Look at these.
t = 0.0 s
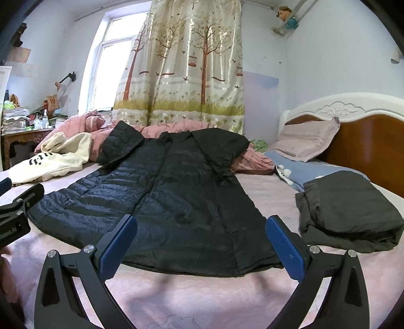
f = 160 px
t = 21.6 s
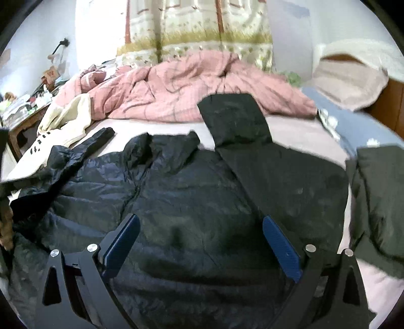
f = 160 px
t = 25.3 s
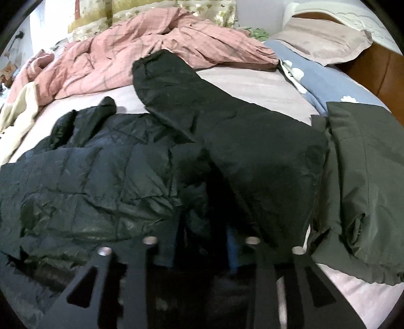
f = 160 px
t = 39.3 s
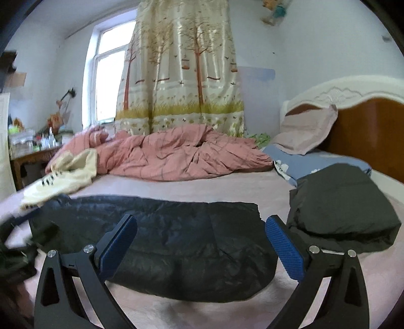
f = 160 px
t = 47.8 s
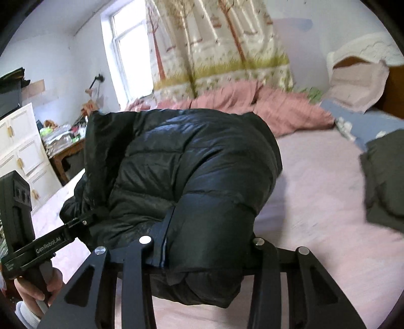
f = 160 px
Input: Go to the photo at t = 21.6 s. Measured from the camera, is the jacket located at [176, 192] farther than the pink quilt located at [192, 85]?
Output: nope
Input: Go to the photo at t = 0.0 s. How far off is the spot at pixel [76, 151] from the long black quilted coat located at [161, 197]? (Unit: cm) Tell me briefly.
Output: Around 58.9 cm, point to point.
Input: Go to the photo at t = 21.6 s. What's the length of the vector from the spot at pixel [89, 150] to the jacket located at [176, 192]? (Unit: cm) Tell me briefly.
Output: Roughly 29.5 cm in a straight line.
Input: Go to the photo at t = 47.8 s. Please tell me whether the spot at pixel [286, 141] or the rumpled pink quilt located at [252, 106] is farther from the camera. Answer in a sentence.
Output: That would be the rumpled pink quilt located at [252, 106].
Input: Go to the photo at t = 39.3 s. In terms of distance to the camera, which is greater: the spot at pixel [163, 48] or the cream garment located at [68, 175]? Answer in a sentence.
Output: The spot at pixel [163, 48] is further.
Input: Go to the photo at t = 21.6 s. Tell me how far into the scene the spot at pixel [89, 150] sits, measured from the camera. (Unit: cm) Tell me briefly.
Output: Somewhere near 33.3 cm.
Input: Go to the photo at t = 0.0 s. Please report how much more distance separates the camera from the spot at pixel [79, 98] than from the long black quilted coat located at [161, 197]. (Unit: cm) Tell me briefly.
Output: Just about 90.1 cm.
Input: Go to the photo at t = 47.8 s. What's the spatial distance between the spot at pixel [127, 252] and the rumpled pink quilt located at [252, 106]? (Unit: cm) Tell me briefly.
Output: About 74.5 cm apart.
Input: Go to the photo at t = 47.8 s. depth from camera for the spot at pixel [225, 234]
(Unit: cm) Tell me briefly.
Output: About 6.8 cm.
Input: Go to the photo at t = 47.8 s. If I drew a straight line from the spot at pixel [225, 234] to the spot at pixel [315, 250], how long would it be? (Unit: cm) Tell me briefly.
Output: Estimated: 20.9 cm.
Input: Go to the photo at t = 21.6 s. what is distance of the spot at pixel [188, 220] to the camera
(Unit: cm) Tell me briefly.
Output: Estimated at 18.5 cm.
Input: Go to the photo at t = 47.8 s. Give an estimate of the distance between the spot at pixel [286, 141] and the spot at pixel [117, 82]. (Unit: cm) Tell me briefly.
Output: Somewhere around 191.0 cm.
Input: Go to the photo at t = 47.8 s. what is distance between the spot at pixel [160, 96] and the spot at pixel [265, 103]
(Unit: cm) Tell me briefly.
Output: About 96.5 cm apart.
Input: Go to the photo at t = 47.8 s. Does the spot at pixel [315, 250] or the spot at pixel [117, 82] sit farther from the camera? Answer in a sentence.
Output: The spot at pixel [117, 82] is further away.
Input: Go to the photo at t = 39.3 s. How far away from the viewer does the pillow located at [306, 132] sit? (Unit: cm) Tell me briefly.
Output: Roughly 72.7 cm.
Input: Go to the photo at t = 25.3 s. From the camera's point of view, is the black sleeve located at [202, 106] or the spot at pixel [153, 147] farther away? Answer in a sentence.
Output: That's the black sleeve located at [202, 106].
